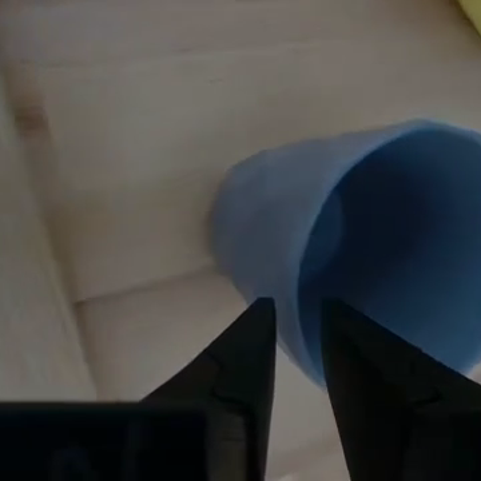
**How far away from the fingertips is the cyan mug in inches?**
3.8

